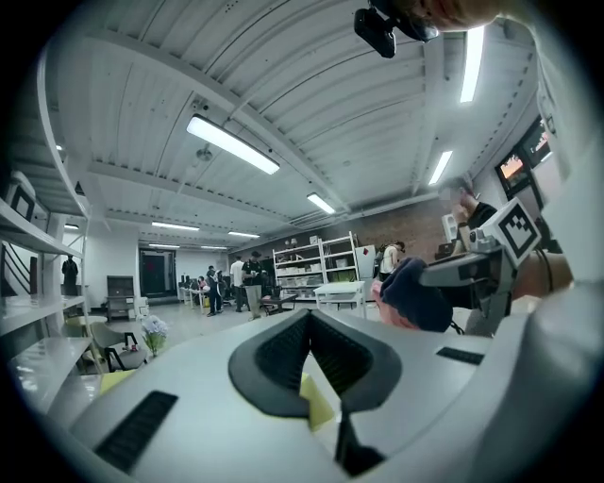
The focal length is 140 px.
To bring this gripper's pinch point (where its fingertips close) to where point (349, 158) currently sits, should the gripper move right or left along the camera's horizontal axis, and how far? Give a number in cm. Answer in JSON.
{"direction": "right", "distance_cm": 76.8}

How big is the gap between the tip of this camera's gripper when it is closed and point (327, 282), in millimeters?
4293

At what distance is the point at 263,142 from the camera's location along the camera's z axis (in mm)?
1688

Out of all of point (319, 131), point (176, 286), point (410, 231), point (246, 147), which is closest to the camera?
point (246, 147)

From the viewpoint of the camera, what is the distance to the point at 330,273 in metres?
4.33

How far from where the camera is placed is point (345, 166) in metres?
2.43

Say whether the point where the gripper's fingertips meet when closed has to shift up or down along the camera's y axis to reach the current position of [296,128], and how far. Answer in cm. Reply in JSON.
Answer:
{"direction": "up", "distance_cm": 150.1}

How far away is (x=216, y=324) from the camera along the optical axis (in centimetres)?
286.6

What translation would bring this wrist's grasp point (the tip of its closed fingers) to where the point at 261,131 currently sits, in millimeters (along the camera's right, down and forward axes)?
(-484, -1268, 1205)

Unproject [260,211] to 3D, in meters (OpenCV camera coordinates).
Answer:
(-1.212, -0.787, 3.707)

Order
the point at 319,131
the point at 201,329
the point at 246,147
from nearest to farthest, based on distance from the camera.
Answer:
the point at 246,147, the point at 319,131, the point at 201,329

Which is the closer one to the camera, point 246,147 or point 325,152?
point 246,147

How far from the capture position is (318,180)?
2480mm

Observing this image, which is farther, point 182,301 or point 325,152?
point 182,301

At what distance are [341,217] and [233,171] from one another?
327.3 cm

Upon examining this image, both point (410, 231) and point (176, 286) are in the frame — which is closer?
point (410, 231)

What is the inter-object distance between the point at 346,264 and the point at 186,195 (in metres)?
4.20

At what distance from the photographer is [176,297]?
461.1cm

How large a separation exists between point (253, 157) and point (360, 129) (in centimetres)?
149.2

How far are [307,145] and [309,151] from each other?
0.13 m

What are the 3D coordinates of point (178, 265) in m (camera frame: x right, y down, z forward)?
(-5.012, 0.990, 4.530)

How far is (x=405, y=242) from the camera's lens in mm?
3644

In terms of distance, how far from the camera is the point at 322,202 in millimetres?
3028

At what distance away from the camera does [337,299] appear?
2363 millimetres

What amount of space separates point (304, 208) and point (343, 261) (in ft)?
6.34

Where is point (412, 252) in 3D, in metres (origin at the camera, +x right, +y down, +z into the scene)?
(3.097, 0.333, 3.503)

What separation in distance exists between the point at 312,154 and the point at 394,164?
171.0 centimetres
